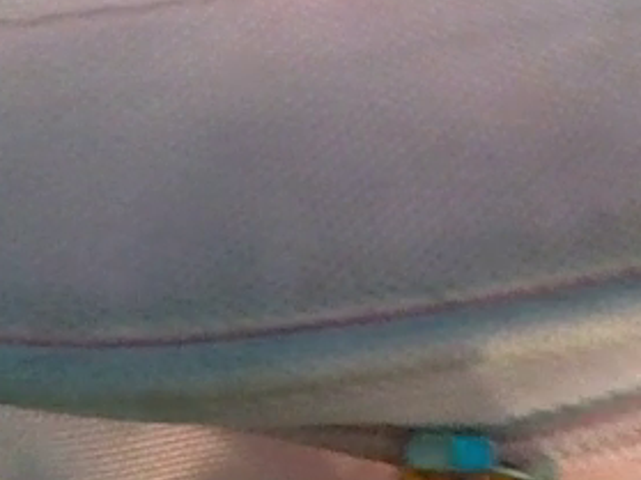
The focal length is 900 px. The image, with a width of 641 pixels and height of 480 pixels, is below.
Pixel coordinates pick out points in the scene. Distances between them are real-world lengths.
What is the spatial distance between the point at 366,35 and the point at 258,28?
11 millimetres

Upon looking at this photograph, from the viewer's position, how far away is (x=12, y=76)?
95 millimetres

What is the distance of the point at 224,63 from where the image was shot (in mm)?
94

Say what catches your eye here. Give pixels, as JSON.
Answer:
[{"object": "slider", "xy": [449, 448]}]

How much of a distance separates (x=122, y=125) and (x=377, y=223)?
2.8 cm

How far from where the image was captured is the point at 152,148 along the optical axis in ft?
0.301

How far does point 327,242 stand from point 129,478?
31mm

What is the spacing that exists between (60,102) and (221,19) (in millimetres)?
18

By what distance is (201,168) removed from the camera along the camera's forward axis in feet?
0.297

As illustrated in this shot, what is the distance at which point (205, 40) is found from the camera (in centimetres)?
9.5

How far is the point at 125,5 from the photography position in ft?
0.317

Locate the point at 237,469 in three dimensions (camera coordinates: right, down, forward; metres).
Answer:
(-0.008, 0.023, 0.091)

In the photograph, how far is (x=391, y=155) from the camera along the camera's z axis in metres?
0.090

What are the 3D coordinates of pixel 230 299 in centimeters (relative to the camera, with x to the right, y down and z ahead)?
(-0.8, 0.6, 8.6)

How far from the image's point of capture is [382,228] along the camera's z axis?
0.286 feet
